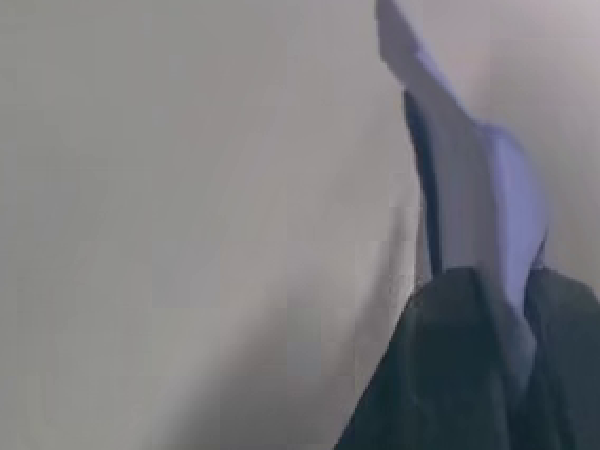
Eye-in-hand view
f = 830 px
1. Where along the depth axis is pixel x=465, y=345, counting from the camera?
~0.072 meters
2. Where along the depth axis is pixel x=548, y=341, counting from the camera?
~0.072 meters
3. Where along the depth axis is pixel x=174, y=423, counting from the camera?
~0.155 meters
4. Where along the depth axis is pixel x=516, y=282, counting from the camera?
~0.083 meters
